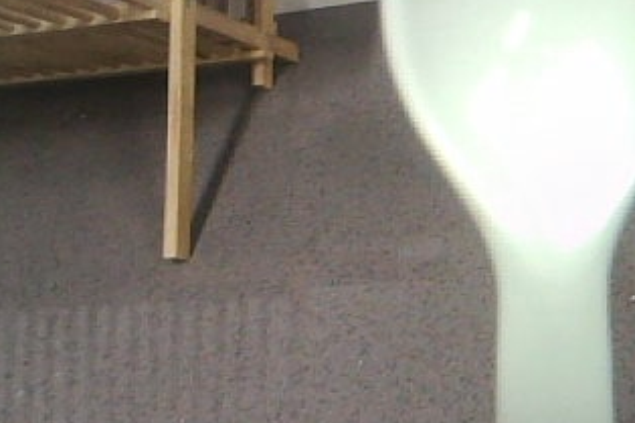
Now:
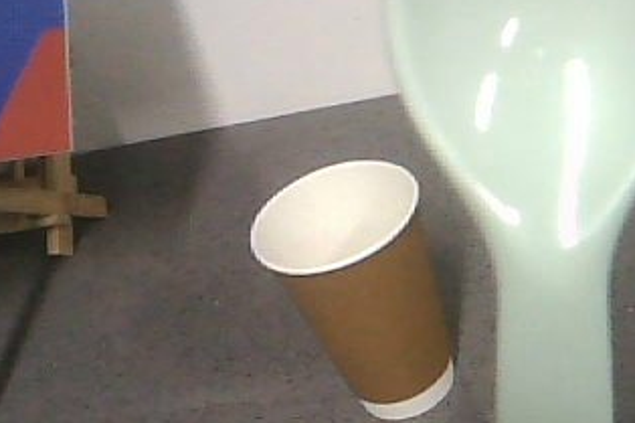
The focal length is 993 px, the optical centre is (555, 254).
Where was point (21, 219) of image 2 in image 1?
[235, 50]
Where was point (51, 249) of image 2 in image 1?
[255, 81]
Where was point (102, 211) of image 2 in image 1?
[295, 56]
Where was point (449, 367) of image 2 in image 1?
hidden
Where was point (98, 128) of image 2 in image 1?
out of view
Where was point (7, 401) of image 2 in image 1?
[225, 189]
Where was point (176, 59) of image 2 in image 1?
out of view
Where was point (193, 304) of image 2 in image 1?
[375, 127]
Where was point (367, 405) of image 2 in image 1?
hidden
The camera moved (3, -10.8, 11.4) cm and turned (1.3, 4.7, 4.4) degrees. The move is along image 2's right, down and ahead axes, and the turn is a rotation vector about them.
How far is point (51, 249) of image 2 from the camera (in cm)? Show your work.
In image 1: (255, 81)
Lens distortion: small
Without the rotation = (255, 81) rotated by (-1.3, -4.7, -4.4) degrees = (153, 127)
Shift in y = 127 - 249 = -122 px
Pixels from centre = 127 - 254 = -127 px
Depth = (focal length * move down - pixels from centre * move ahead) / shift = (993 * (-10.8) - (-127) * 11.4) / (-122) = (-10724.4 - (-1447.8)) / (-122) = -9276.6 / (-122) = 76.0 cm
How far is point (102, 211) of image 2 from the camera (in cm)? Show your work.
In image 1: (295, 56)
Lens distortion: small
Without the rotation = (295, 56) rotated by (-1.3, -4.7, -4.4) degrees = (193, 99)
Shift in y = 99 - 211 = -112 px
Pixels from centre = 99 - 254 = -155 px
Depth = (focal length * move down - pixels from centre * move ahead) / shift = (993 * (-10.8) - (-155) * 11.4) / (-112) = (-10724.4 - (-1767)) / (-112) = -8957.4 / (-112) = 80.0 cm
